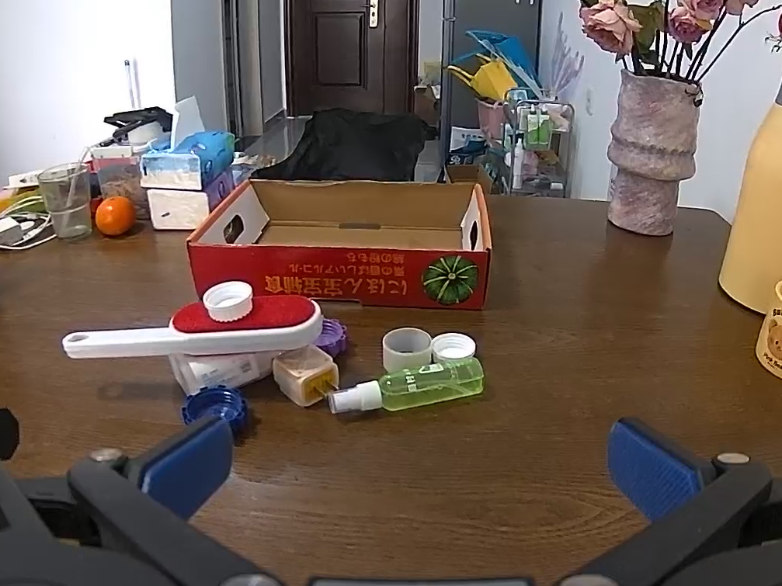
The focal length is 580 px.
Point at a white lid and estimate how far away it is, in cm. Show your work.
Location: (366, 395)
Opposite edges: (329, 403), (380, 393)
Span in the image = √((380 - 329)² + (403 - 393)²) = 52 px
Real span ≈ 4.2 cm
Distance = focal length × real span / span in the image = 580 × 4.2 / 52 = 46.8 cm
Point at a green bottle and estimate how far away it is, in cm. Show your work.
Location: (443, 381)
Opposite edges: (329, 404), (482, 373)
Span in the image = √((482 - 329)² + (404 - 373)²) = 156 px
Real span ≈ 13.0 cm
Distance = focal length × real span / span in the image = 580 × 13.0 / 156 = 48.3 cm
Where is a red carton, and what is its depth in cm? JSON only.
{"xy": [293, 258], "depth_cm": 59.9}
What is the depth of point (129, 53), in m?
2.69
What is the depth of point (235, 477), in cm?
39.9
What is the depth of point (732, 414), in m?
0.47
